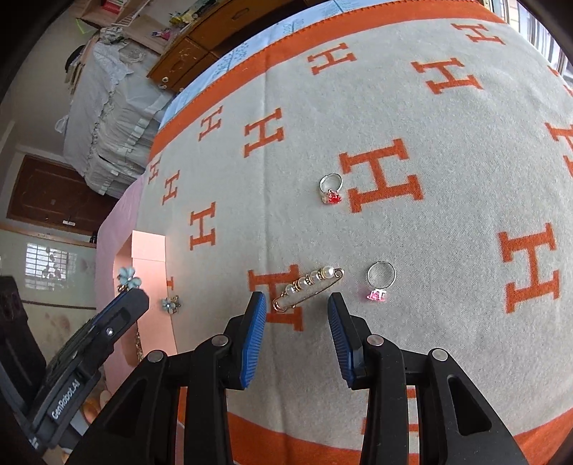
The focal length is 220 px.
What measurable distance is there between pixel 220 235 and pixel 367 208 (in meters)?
0.130

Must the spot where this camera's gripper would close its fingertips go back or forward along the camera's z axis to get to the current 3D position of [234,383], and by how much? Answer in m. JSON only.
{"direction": "back", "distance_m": 0.068}

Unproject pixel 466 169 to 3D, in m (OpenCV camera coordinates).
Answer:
(0.101, -0.045, 0.095)

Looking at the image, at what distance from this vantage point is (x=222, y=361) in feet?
0.225

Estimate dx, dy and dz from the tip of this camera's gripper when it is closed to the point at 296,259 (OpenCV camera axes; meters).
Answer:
(-0.001, -0.027, 0.018)

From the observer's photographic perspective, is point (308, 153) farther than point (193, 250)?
No

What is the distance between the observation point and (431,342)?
9.6cm

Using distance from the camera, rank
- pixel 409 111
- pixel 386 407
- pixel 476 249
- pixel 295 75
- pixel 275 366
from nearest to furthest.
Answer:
pixel 386 407, pixel 476 249, pixel 409 111, pixel 275 366, pixel 295 75

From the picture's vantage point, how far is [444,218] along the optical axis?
0.333ft

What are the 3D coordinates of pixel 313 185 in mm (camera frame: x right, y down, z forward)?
(12, -42, 149)

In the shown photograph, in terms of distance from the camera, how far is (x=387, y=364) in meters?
0.063

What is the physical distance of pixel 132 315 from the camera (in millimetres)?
110

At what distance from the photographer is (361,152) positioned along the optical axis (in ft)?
0.435

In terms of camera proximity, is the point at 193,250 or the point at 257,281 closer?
the point at 257,281

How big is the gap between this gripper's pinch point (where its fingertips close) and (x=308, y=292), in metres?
0.014

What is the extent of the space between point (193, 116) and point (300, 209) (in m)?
0.281

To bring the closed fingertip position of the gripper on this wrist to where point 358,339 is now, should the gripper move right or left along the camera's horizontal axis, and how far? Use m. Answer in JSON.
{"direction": "right", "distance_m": 0.023}

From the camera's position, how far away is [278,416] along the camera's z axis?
136 mm

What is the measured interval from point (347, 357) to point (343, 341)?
0.011 meters

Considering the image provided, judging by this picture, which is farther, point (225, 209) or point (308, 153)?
point (225, 209)

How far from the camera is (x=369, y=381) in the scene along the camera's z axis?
6.5 cm

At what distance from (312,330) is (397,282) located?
0.061 meters

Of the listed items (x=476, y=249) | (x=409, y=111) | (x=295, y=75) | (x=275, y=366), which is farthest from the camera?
(x=295, y=75)

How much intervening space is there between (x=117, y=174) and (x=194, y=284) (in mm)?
1888

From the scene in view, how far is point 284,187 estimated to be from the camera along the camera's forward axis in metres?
0.161

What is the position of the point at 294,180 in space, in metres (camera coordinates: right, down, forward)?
(-0.002, -0.048, 0.158)

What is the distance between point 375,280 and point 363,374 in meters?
0.063
